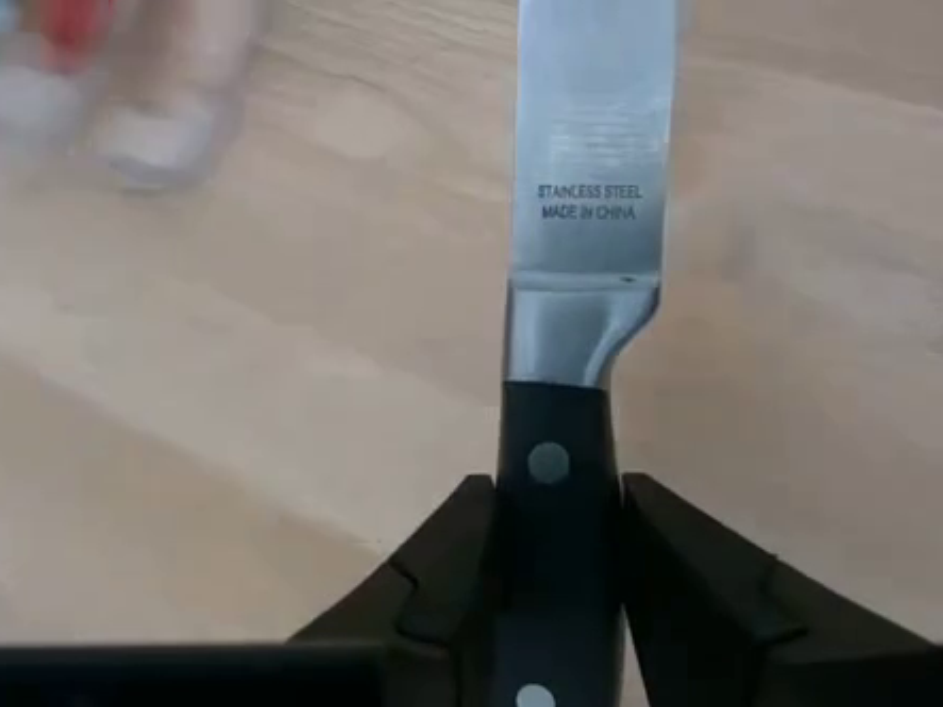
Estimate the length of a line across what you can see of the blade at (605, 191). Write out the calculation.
Actual size ~ 2.2 cm
Edge pixels: (515, 188), (664, 194)
Size in pixels = sqrt((664 - 515)**2 + (194 - 188)**2) = 149 px
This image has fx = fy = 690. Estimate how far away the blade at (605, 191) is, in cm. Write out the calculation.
Distance = focal length * actual size / size in pixels = 690 * 2.2 / 149 = 10.2 cm
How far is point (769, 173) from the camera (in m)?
0.152
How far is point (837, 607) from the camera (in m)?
0.064
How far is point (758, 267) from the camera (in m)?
0.153
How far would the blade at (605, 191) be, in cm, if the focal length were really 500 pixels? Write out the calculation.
Distance = focal length * actual size / size in pixels = 500 * 2.2 / 149 = 7.4 cm
